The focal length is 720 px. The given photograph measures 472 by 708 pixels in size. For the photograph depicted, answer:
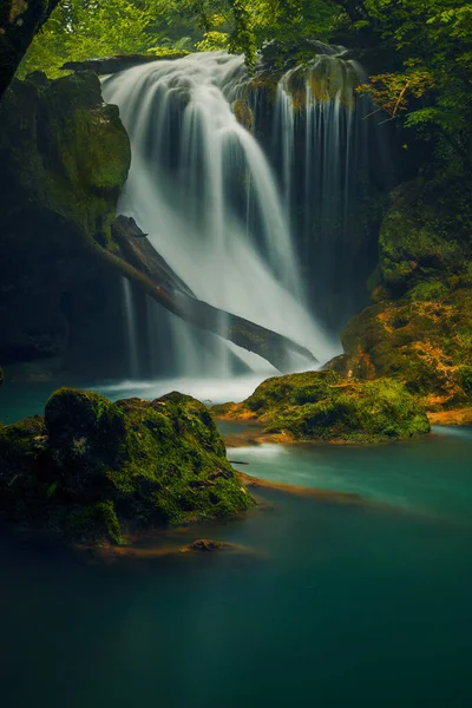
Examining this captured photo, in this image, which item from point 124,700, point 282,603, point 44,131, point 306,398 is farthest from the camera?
point 44,131

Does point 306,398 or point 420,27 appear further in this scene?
point 420,27

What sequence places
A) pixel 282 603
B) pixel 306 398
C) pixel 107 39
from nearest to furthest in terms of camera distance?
pixel 282 603 → pixel 306 398 → pixel 107 39

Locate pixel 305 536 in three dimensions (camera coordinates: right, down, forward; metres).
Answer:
(0.62, 1.63, 6.45)

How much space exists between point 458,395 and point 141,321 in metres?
10.1

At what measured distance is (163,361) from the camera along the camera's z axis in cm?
2078

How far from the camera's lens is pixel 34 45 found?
69.8 feet

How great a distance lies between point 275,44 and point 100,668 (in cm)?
2051

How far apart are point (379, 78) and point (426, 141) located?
249 centimetres

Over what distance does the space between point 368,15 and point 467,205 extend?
22.0ft

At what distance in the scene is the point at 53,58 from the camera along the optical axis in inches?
1003

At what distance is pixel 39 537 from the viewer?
235 inches

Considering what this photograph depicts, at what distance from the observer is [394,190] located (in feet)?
64.7

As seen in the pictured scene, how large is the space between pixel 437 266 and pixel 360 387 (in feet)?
23.7

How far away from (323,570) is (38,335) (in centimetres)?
1474

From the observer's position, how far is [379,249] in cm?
2056

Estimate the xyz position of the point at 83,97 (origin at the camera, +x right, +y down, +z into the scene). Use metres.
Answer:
(-3.73, -6.26, 17.61)

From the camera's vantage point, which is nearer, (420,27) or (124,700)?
(124,700)

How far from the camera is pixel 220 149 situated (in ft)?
66.8

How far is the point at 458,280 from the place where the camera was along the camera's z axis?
53.3 feet

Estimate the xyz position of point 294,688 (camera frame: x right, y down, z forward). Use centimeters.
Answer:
(33, 190, 411)

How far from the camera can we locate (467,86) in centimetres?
1919

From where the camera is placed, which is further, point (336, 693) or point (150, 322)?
point (150, 322)
